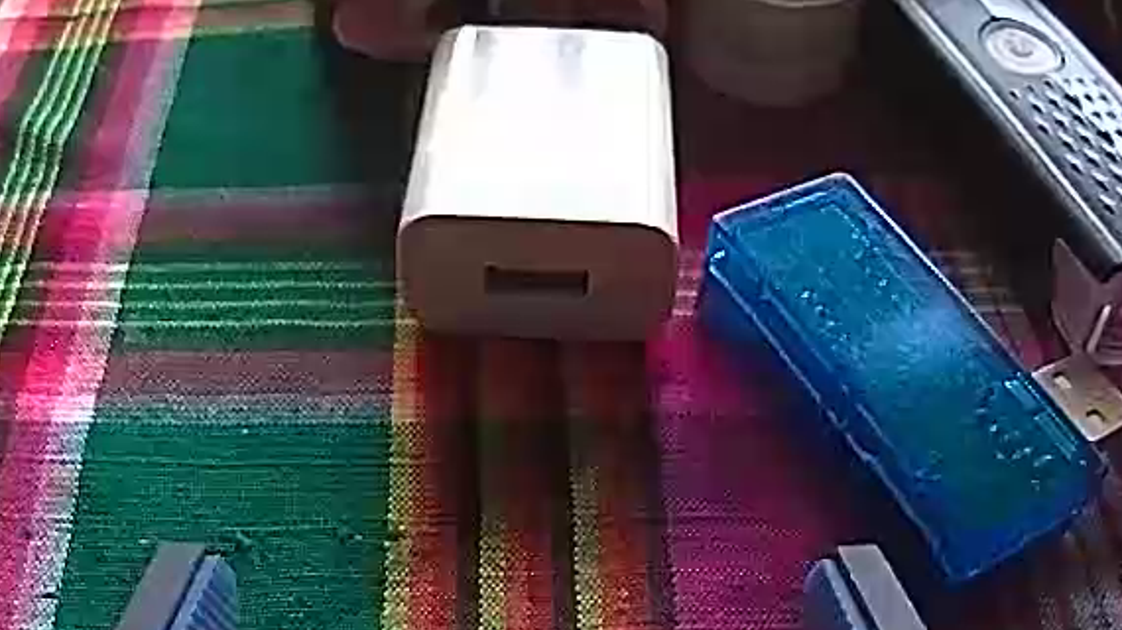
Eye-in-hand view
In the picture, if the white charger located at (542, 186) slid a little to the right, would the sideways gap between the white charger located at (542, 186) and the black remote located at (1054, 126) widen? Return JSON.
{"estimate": "no"}
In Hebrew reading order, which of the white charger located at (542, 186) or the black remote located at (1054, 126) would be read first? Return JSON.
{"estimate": "the black remote"}
